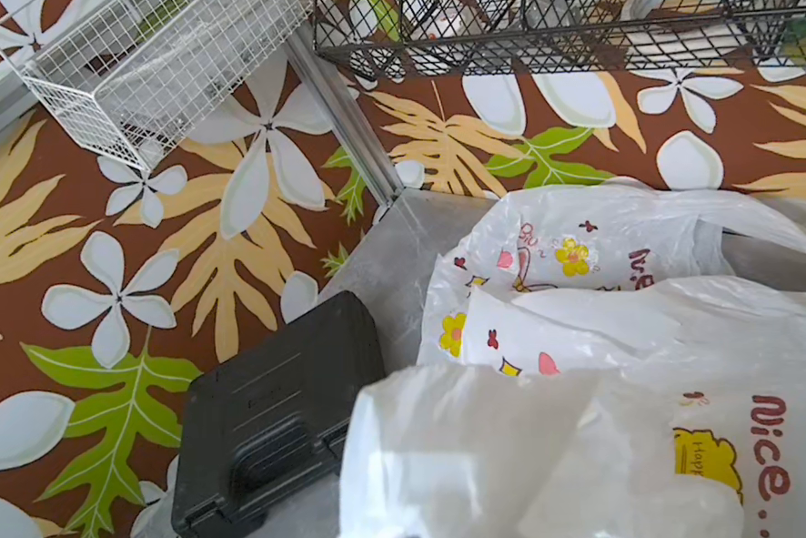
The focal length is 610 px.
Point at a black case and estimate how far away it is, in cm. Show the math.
Pixel: (269, 409)
Opposite edges: (174, 489), (380, 351)
Apparent size = √((380 − 174)² + (489 − 351)²) = 248 px
Actual size ≈ 24.4 cm
Distance from the camera = focal length × actual size ÷ apparent size = 610 × 24.4 ÷ 248 = 60.0 cm
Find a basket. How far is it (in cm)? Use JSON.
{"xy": [148, 63], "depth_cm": 55.0}
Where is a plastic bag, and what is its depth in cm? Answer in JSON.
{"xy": [585, 238], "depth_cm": 63.2}
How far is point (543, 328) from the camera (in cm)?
49.9
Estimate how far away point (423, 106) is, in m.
0.79
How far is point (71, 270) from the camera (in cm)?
66.5
